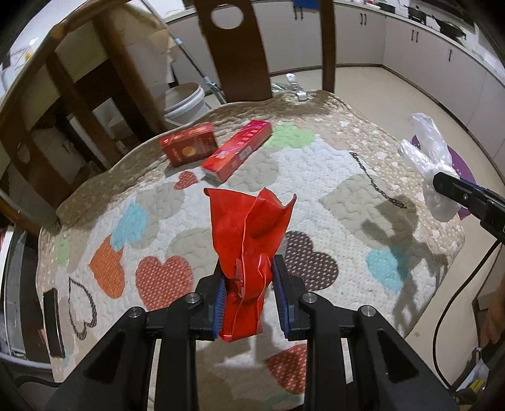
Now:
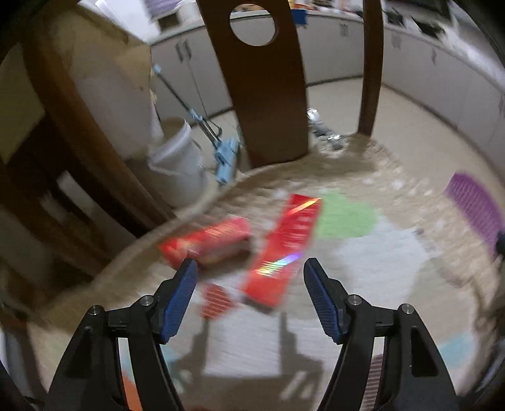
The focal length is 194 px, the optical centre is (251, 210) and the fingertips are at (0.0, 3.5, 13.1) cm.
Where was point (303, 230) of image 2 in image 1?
[250, 136]
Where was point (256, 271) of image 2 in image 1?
[214, 156]
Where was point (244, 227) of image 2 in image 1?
[210, 127]
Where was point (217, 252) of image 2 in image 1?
[194, 146]
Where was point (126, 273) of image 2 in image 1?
[133, 163]
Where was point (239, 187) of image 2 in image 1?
[215, 112]
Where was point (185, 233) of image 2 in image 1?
[177, 134]
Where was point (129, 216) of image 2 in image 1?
[148, 127]
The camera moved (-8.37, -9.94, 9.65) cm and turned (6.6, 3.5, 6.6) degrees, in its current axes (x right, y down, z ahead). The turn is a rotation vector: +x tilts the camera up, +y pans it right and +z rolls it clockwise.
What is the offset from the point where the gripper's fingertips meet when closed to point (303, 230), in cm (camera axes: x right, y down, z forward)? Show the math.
In image 1: (250, 136)
Lens distortion: small
With the camera's turn undone = (250, 136) rotated by (-6.6, -3.5, -6.6) degrees = (231, 162)
Shift in x = 231 - 303 = -72 px
Pixels from centre = 231 - 251 = -20 px
Depth = (focal length · move right - pixels from centre · move ahead) / shift = (194 · (-8.37) - (-20) · 9.65) / (-72) = (-1623.78 - (-193)) / (-72) = -1430.78 / (-72) = 19.9 cm
Right of the camera ≈ 5.5 cm
Down from the camera ≈ 2.2 cm
From the fingertips = (right, down, depth) - fingertips = (5.5, 2.2, 19.9) - (0.0, 3.5, 13.1) = (5.5, -1.3, 6.8) cm
Between the fingers? no
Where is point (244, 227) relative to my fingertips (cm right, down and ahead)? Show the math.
In image 1: (210, 127)
Lens distortion: too large to triangulate
Depth ≈ 18.0 cm
Right of the camera = (x - centre x) · depth / focal length = (244 - 251) · 18.0 / 194 = -0.6 cm
Down from the camera = (y - centre y) · depth / focal length = (227 - 210) · 18.0 / 194 = 1.6 cm
From the fingertips = (right, down, depth) - fingertips = (-0.6, 1.6, 18.0) - (0.0, 3.5, 13.1) = (-0.6, -1.9, 4.9) cm
Between the fingers? no
